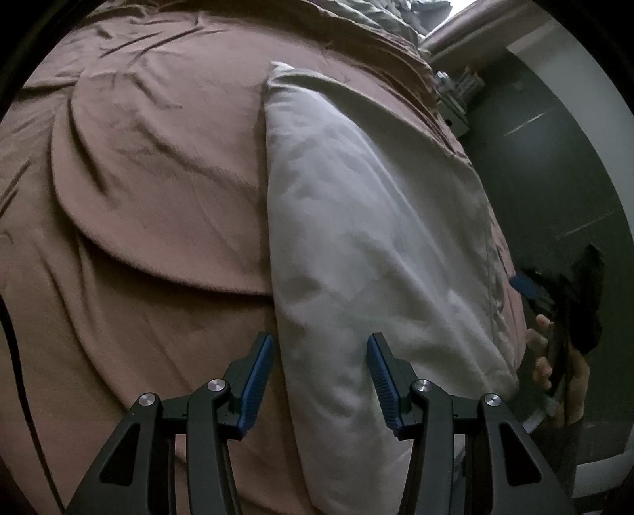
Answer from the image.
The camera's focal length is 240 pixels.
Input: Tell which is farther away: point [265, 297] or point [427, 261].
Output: point [427, 261]
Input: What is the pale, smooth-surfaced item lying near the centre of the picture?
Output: It appears to be a pillow in a plain white or light grey cover.
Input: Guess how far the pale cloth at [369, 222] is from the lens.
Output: around 14.2 cm
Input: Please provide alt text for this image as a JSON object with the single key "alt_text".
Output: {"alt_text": "Black gripper jaws with blue pads in front of a pale pillow-like item on wrinkled brown bedding, with a hand holding a dark device at the right."}
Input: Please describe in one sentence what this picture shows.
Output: A wide-angle view from above a black two-jawed gripper with blue pads shows a pale pillow-like item on rumpled brownish bedding, while a hand at the right holds another dark device.
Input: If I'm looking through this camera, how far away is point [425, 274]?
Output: around 16.6 cm
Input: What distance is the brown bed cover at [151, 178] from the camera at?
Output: around 12.4 cm
